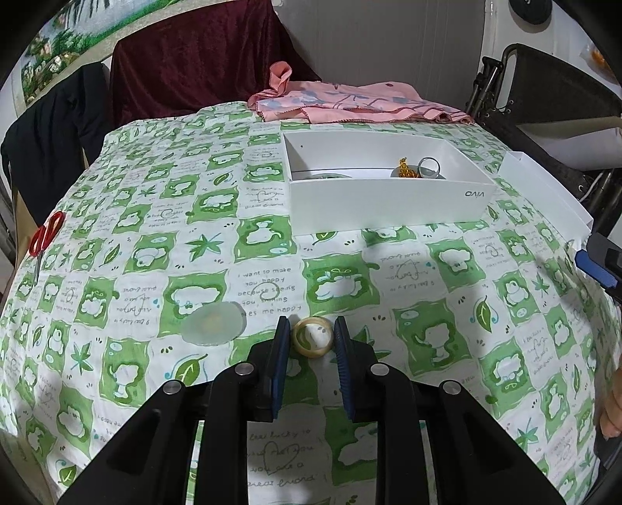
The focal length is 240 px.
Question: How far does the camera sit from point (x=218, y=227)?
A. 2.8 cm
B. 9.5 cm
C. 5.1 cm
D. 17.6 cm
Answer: D.

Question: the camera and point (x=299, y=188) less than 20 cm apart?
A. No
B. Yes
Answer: B.

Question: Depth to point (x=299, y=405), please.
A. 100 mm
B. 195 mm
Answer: A.

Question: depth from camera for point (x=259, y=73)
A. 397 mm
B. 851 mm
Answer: A.

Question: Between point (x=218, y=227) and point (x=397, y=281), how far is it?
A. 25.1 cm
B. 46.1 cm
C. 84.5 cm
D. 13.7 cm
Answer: D.

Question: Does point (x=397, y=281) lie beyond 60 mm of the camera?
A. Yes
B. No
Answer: A.

